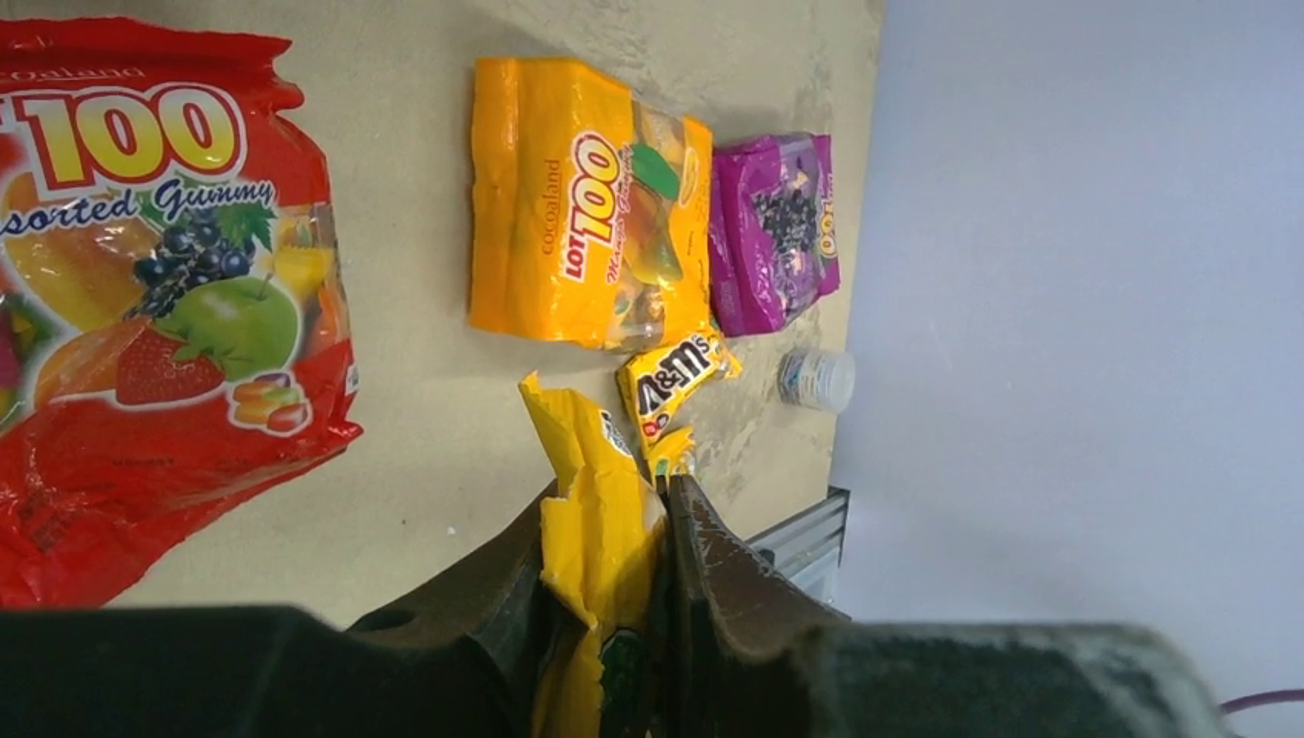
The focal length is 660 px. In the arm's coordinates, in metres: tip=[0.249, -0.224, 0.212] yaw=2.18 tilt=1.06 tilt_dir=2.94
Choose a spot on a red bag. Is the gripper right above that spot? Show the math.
Red bag: at (140, 309)
Where the gripper would land: (323, 400)
Gap right in the picture ≈ -0.053 m
Gap up in the picture ≈ 0.036 m
Picture right, in the arm's axes = (cos(yaw), sin(yaw)) = (cos(2.18), sin(2.18)) = (-0.572, 0.820)
Picture up, in the arm's axes = (-sin(yaw), cos(yaw)) = (-0.820, -0.572)
Move = gap right × picture right + gap up × picture up = -0.053 × (-0.572, 0.820) + 0.036 × (-0.820, -0.572) = (0.001, -0.064) m
Goal = tip + move = (0.249, -0.224) + (0.001, -0.064) = (0.250, -0.288) m
Length of the move = √(0.001² + (-0.064)²) = 0.064 m
Lined up (within 0.02 m)? 0.064 ≥ 0.02, so no
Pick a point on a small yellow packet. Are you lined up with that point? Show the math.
Small yellow packet: at (582, 448)
Where the gripper would land: (323, 400)
Gap right in the picture ≈ -0.034 m (measured parallel to the ground, though from here the point appears right of the landing spot)
Gap up in the picture ≈ 0.020 m (measured parallel to the ground, though from here the point appears below the landing spot)
Picture right, in the arm's axes = (cos(yaw), sin(yaw)) = (cos(2.18), sin(2.18)) = (-0.572, 0.820)
Picture up, in the arm's axes = (-sin(yaw), cos(yaw)) = (-0.820, -0.572)
Move = gap right × picture right + gap up × picture up = -0.034 × (-0.572, 0.820) + 0.020 × (-0.820, -0.572) = (0.003, -0.039) m
Goal = tip + move = (0.249, -0.224) + (0.003, -0.039) = (0.252, -0.263) m
Length of the move = √(0.003² + (-0.039)²) = 0.039 m
Lined up (within 0.02 m)? 0.039 ≥ 0.02, so no
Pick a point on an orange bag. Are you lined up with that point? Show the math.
Orange bag: at (585, 208)
Where the gripper would land: (323, 400)
Gap right in the picture ≈ 0.123 m
Gap up in the picture ≈ 0.071 m
Picture right, in the arm's axes = (cos(yaw), sin(yaw)) = (cos(2.18), sin(2.18)) = (-0.572, 0.820)
Picture up, in the arm's axes = (-sin(yaw), cos(yaw)) = (-0.820, -0.572)
Move = gap right × picture right + gap up × picture up = 0.123 × (-0.572, 0.820) + 0.071 × (-0.820, -0.572) = (-0.129, 0.060) m
Goal = tip + move = (0.249, -0.224) + (-0.129, 0.060) = (0.120, -0.164) m
Length of the move = √((-0.129)² + 0.060²) = 0.142 m
Lined up (within 0.02 m)? 0.142 ≥ 0.02, so no
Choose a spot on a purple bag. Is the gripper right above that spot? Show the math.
Purple bag: at (777, 231)
Where the gripper would land: (323, 400)
Gap right in the picture ≈ 0.355 m
Gap up in the picture ≈ 0.070 m
Picture right, in the arm's axes = (cos(yaw), sin(yaw)) = (cos(2.18), sin(2.18)) = (-0.572, 0.820)
Picture up, in the arm's axes = (-sin(yaw), cos(yaw)) = (-0.820, -0.572)
Move = gap right × picture right + gap up × picture up = 0.355 × (-0.572, 0.820) + 0.070 × (-0.820, -0.572) = (-0.260, 0.251) m
Goal = tip + move = (0.249, -0.224) + (-0.260, 0.251) = (-0.011, 0.027) m
Length of the move = √((-0.260)² + 0.251²) = 0.361 m
Lined up (within 0.02 m)? 0.361 ≥ 0.02, so no
